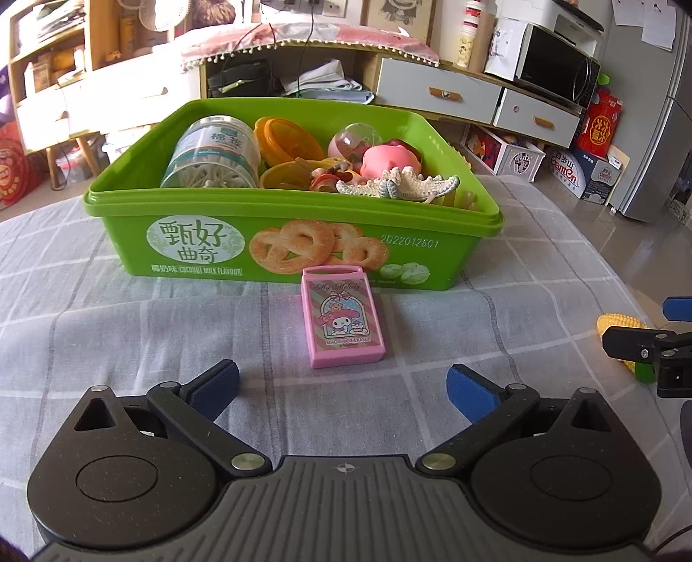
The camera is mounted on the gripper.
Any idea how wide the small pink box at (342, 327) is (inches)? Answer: 1.5 in
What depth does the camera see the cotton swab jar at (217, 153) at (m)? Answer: 0.171 m
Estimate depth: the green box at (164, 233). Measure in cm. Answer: 16.2 cm
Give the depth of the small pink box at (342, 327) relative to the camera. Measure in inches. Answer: 6.5 in
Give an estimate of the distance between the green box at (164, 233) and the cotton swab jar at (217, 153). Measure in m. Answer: 0.057 m
